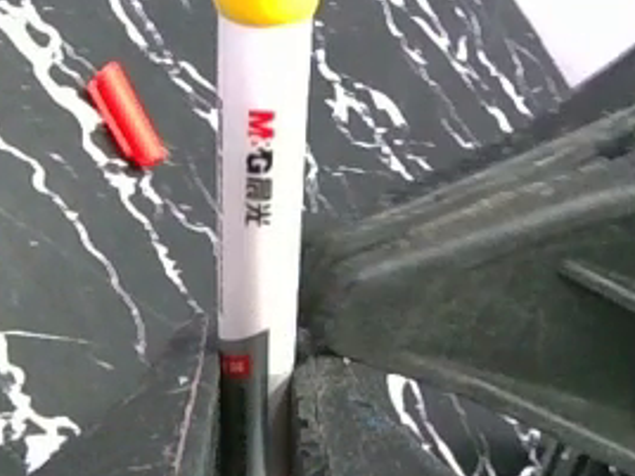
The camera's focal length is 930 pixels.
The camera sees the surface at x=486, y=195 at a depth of 131 millimetres.
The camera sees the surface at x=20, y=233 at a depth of 313 millimetres.
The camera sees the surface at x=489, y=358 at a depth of 132 millimetres.
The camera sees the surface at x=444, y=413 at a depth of 445 millimetres.
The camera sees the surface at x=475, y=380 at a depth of 130 millimetres.
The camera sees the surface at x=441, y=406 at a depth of 446 millimetres.
